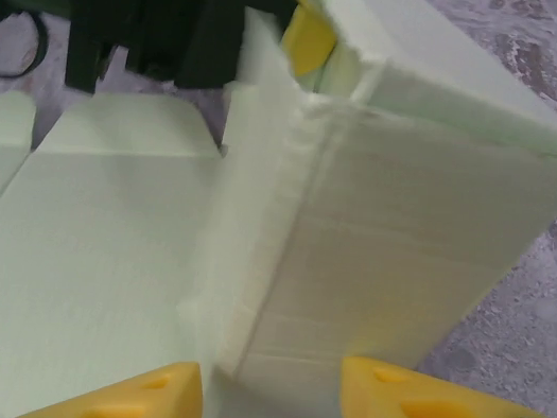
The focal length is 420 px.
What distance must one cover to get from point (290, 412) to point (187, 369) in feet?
0.116

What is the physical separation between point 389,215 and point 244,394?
0.058 meters

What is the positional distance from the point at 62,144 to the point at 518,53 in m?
0.320

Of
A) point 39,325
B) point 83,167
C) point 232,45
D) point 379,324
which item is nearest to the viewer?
point 379,324

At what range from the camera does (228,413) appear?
10.1 centimetres

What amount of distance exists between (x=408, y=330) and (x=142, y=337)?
0.091 m

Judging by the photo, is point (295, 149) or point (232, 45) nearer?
point (295, 149)

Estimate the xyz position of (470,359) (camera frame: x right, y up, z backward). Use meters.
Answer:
(0.088, -0.069, -0.189)

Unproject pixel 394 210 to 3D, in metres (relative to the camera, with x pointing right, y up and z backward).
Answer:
(0.019, 0.000, -0.068)

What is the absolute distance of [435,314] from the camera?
8.4 centimetres

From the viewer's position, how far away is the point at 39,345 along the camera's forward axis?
0.438ft

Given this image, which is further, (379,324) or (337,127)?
(379,324)

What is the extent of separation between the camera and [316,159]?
0.061 metres

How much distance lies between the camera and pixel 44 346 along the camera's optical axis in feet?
0.438

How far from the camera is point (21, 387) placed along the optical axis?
124mm

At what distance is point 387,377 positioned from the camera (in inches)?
3.16

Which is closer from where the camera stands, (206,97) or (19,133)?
(19,133)

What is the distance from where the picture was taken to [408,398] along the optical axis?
7.1 centimetres

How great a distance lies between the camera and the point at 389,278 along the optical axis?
77 millimetres

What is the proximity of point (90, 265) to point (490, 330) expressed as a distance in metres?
0.183

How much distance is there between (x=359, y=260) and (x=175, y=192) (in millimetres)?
146

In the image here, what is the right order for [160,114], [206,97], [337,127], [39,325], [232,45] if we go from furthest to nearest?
1. [206,97]
2. [160,114]
3. [232,45]
4. [39,325]
5. [337,127]

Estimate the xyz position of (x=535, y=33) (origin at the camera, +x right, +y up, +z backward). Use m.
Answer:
(0.201, 0.137, -0.331)
